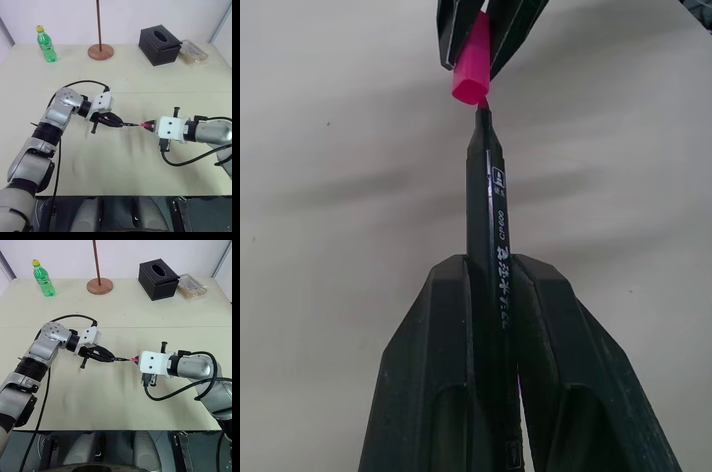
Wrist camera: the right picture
Input: what depth is the marker at x=487, y=211 at
Output: 9.7cm
Input: what depth is the spot at x=541, y=362 at
Output: 6.5cm
Input: what depth is the cap at x=471, y=64 at
Output: 11.6cm
